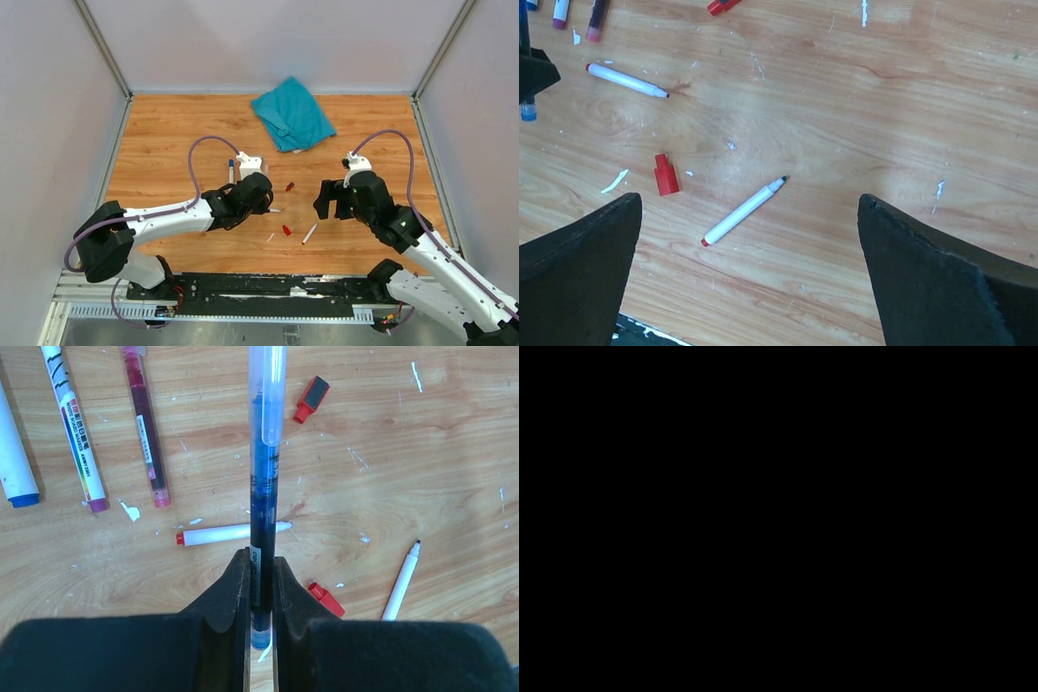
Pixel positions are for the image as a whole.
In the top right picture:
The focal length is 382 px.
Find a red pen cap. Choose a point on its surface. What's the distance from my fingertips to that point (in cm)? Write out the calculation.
Where the fingertips would meet: pixel (735, 201), depth ≈ 14.9 cm
Red pen cap: pixel (666, 175), depth ≈ 31.0 cm
Forward = object depth - fingertip depth = 31.0 - 14.9 = 16.1 cm
Right of the fingertips ≈ -6.3 cm
Down from the fingertips ≈ 0.0 cm
Straight-line distance = √(forward² + right² + down²) = √(16.1² + (-6.3)² + 0.0²) = 17.3 cm
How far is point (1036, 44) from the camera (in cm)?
25.4
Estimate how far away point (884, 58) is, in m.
0.278
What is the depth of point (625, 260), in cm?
13.3
